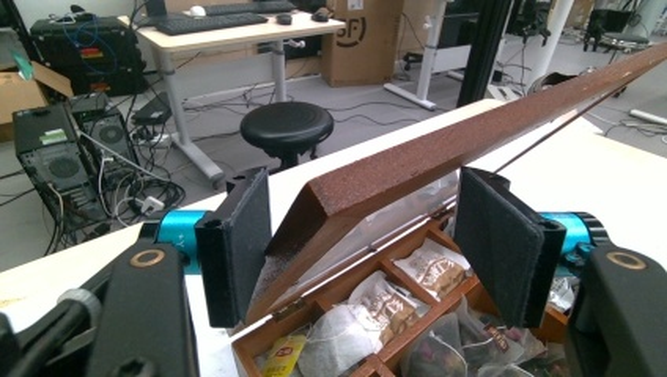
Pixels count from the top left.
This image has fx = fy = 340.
<question>What's the range from the camera to the spot at pixel <181, 66>?</question>
<answer>1.68 m</answer>
<question>What's the range from the camera to the spot at pixel <379, 96>?</question>
<answer>2.55 m</answer>
<question>What's the range from the camera to the spot at pixel <463, 41>?</question>
<answer>2.54 m</answer>
